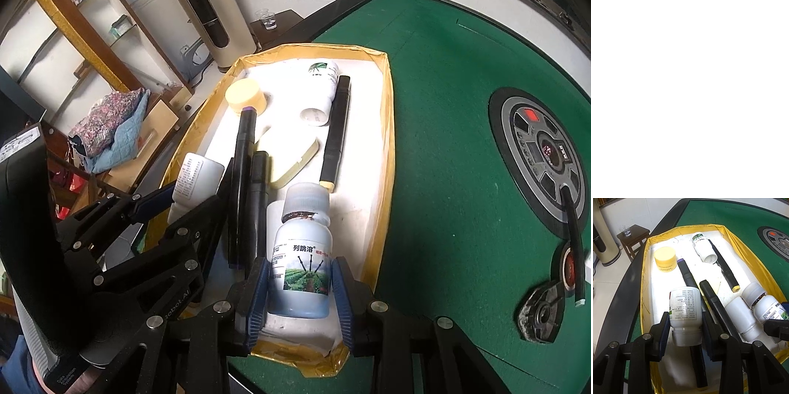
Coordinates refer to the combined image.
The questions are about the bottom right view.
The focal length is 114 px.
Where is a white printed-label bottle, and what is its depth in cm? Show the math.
Pixel: (685, 305)
Edge pixels: (669, 317), (702, 315)
Span in pixels = √((702 - 669)² + (317 - 315)²) = 33 px
Real span ≈ 3.0 cm
Depth = focal length · real span / span in pixels = 114 · 3.0 / 33 = 10.4 cm
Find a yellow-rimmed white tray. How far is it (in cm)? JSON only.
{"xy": [646, 282], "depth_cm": 16.4}
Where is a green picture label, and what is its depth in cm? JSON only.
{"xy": [767, 307], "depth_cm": 8.9}
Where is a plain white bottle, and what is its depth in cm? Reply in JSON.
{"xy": [741, 313], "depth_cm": 12.1}
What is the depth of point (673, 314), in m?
0.100
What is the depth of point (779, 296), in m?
0.118
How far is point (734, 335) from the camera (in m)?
0.110
